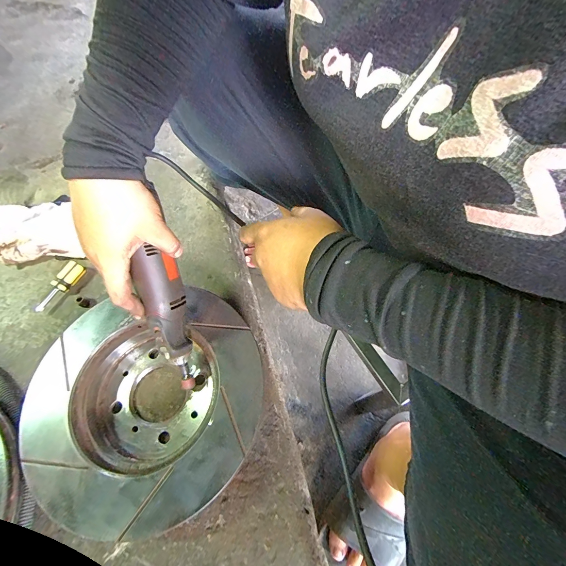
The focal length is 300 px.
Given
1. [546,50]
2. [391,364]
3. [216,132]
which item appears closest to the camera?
[546,50]

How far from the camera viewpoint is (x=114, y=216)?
254mm

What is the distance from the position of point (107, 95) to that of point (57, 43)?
814 millimetres

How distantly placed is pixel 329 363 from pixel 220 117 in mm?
466

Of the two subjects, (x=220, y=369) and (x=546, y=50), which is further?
(x=220, y=369)

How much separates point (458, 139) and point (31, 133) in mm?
790

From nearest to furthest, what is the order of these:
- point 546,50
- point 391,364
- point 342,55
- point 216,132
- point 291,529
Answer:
point 546,50
point 342,55
point 291,529
point 216,132
point 391,364

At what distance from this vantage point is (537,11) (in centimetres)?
9.0

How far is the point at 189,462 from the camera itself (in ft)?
0.95

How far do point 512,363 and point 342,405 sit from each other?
18.53 inches

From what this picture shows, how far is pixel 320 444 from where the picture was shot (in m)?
0.54

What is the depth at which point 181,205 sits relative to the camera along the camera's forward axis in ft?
1.64

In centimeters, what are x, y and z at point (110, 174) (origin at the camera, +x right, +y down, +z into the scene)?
(-14.1, -8.8, 24.2)

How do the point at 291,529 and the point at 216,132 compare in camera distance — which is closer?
the point at 291,529

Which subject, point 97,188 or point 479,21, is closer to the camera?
point 479,21

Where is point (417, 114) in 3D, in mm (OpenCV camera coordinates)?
(60, -76, 134)

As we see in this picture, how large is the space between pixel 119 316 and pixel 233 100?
0.920ft

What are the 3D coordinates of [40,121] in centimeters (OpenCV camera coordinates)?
(-49.9, -33.3, 61.3)

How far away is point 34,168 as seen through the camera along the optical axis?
54.8 centimetres

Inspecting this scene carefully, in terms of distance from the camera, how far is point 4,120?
61.5 centimetres

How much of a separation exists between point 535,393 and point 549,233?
7.6cm

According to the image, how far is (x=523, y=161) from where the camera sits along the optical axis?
10.0cm

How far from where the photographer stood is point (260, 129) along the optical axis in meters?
0.33
